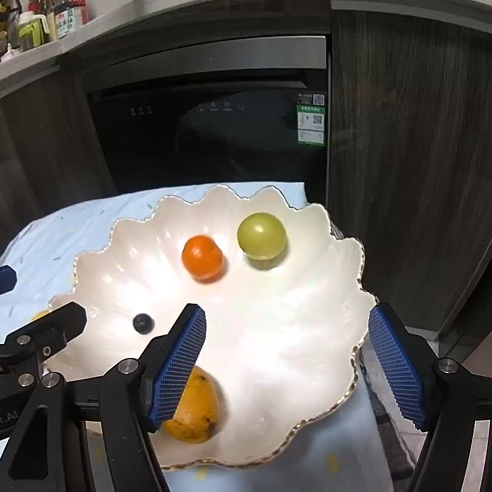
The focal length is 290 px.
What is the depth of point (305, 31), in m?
0.337
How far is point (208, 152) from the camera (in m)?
0.533
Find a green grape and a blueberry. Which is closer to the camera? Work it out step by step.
Green grape: at (262, 238), depth ~ 27.5 cm
Blueberry: at (142, 321), depth ~ 24.3 cm
Depths: 24.3 < 27.5
Answer: blueberry
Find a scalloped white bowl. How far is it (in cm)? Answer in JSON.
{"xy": [286, 328], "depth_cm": 24.6}
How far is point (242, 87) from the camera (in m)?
0.423
